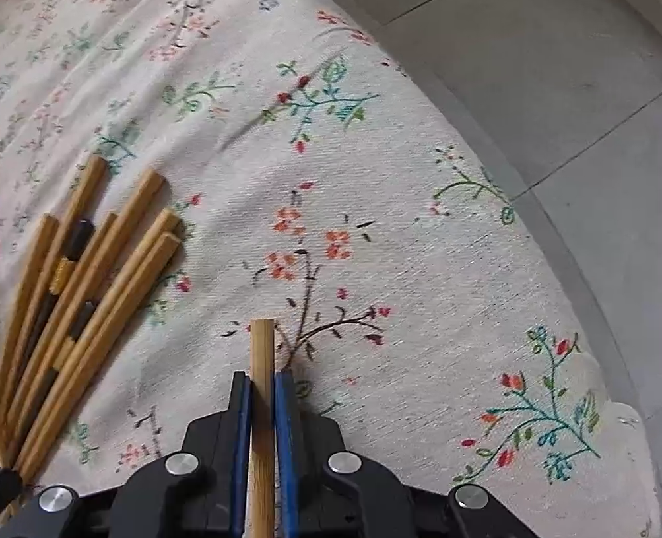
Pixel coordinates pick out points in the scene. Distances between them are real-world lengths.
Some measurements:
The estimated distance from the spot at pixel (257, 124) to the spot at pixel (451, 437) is 13 cm.
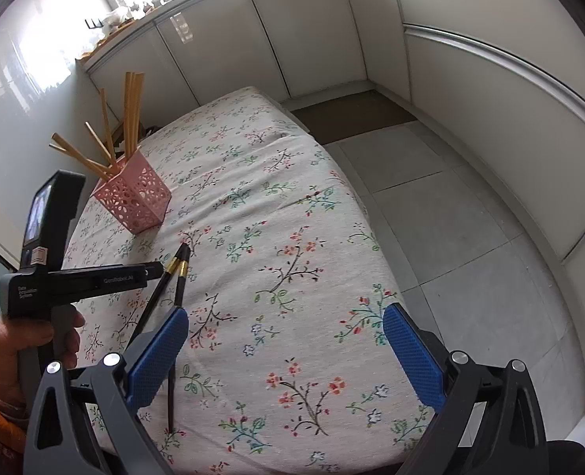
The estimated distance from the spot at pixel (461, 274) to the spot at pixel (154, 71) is 128 cm.
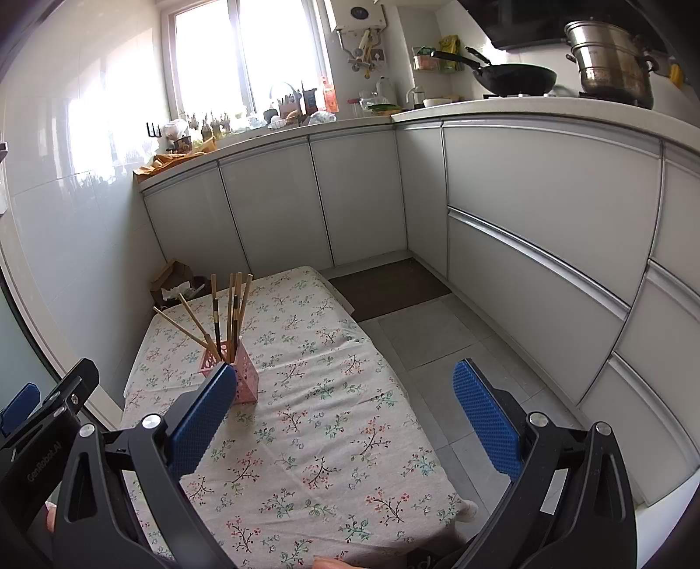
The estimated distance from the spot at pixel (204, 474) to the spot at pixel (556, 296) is 81 cm.
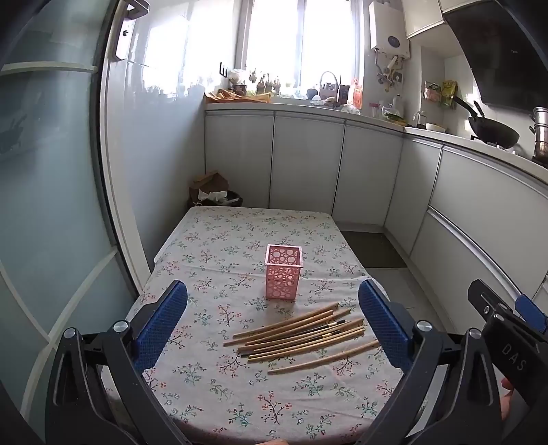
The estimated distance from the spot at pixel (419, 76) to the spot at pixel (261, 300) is 182 cm.
